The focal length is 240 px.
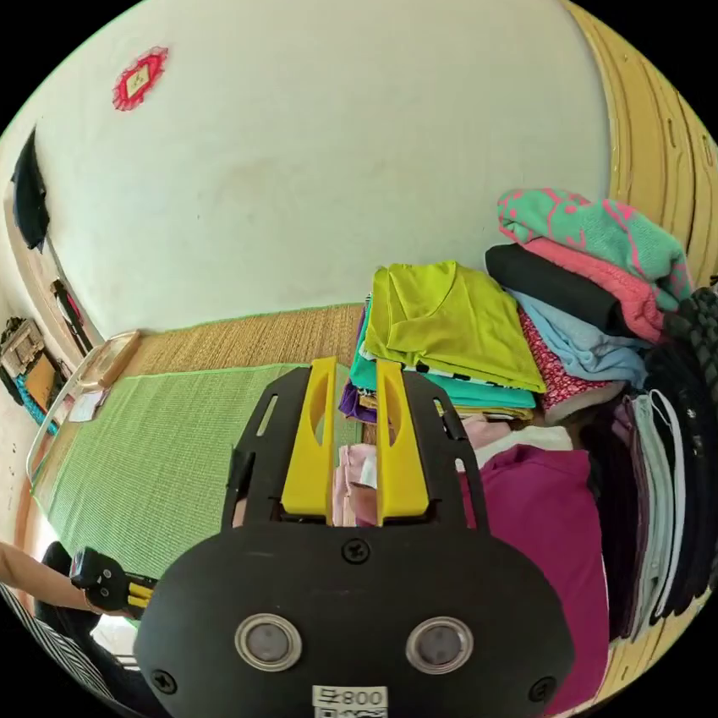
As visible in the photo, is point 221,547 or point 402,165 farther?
point 402,165

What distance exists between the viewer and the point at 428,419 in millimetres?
84

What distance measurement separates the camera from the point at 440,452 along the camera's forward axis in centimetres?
7.3

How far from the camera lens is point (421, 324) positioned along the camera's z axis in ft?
0.958

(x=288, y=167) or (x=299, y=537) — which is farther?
(x=288, y=167)

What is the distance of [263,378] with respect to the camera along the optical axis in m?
0.468

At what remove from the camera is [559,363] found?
0.958ft

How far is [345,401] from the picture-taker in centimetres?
33.5

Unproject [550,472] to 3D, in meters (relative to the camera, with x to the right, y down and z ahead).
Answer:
(0.168, 0.097, 0.152)

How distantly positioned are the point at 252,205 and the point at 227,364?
0.385 meters

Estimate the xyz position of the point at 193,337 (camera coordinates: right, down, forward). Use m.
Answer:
(-0.525, -0.074, 0.642)

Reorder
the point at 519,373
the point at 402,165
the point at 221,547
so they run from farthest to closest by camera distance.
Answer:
the point at 402,165, the point at 519,373, the point at 221,547

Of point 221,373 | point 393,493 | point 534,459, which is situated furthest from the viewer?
point 221,373

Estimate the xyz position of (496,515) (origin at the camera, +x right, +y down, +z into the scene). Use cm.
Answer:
(11.3, 12.6, 14.9)

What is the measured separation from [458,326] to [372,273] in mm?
323

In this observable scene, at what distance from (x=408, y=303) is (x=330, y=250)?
0.965 ft

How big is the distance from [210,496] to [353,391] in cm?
28.6

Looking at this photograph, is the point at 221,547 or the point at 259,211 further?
the point at 259,211

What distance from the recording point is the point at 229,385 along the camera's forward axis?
467mm

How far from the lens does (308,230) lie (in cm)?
50.1

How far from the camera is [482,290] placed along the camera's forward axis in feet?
1.250

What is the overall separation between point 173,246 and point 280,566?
0.779 m

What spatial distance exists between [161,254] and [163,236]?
2.44 inches
